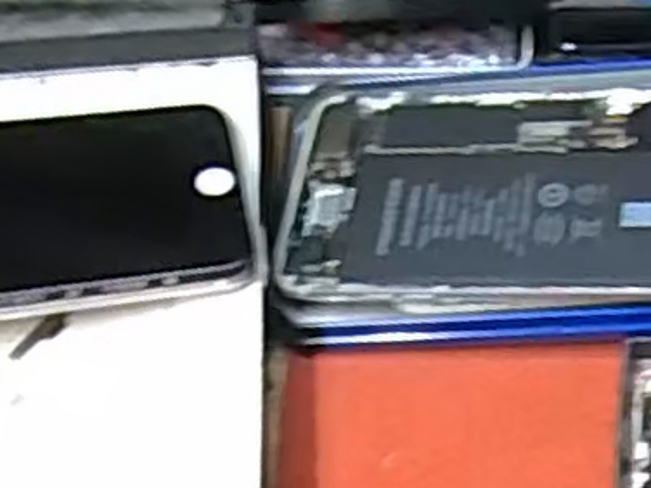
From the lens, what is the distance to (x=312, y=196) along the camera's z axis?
364 mm

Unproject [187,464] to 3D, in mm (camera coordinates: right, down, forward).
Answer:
(-40, 66, 340)

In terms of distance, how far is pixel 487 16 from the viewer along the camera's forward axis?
1.227ft

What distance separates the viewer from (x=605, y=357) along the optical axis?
31.9 centimetres

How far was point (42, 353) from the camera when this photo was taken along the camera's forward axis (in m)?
0.346

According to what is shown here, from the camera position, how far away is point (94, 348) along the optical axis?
0.348m

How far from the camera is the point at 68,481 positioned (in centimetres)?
33.5

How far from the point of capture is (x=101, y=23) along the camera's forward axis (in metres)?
0.398

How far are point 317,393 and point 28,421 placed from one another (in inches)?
3.22

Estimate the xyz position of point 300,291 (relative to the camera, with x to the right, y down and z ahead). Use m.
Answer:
(-0.006, 0.015, 0.343)

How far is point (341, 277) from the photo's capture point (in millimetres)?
342

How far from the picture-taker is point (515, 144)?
1.141ft

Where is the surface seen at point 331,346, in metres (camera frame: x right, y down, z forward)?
(0.003, 0.032, 0.341)
